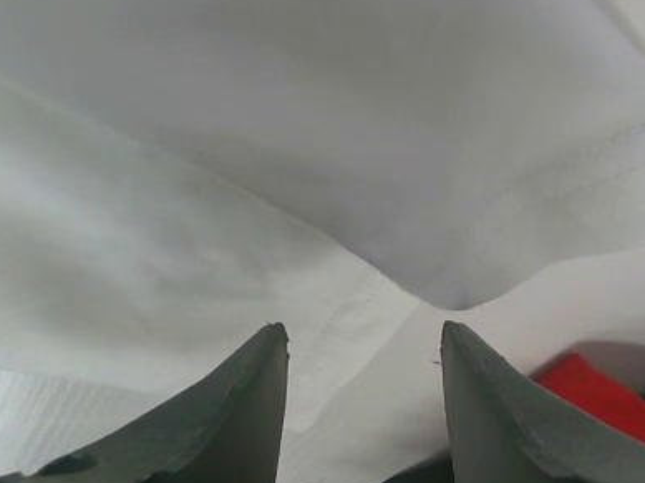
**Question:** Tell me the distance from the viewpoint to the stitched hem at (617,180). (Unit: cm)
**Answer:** 14.9 cm

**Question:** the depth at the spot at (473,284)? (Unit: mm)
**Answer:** 173 mm

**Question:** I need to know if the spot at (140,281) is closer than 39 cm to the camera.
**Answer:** yes

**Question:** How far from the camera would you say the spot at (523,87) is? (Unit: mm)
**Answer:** 127 mm

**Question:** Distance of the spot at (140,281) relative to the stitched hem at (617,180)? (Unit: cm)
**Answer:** 11.5 cm

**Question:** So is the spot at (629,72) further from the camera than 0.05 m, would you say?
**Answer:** yes

